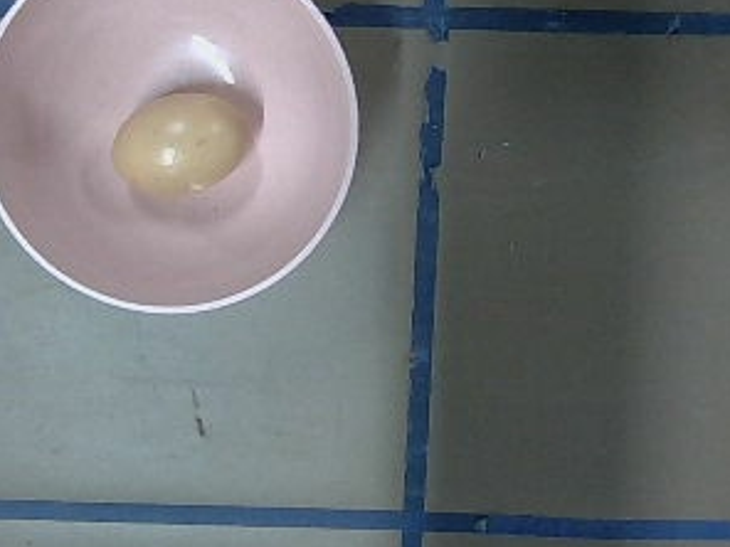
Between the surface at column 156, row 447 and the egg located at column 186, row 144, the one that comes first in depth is the egg located at column 186, row 144.
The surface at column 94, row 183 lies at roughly 49 centimetres from the camera.
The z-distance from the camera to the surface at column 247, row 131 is 49 centimetres.
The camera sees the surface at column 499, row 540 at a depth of 56 centimetres.
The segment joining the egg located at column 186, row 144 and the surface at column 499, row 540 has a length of 24 centimetres.
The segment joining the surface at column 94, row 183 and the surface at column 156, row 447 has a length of 13 centimetres.
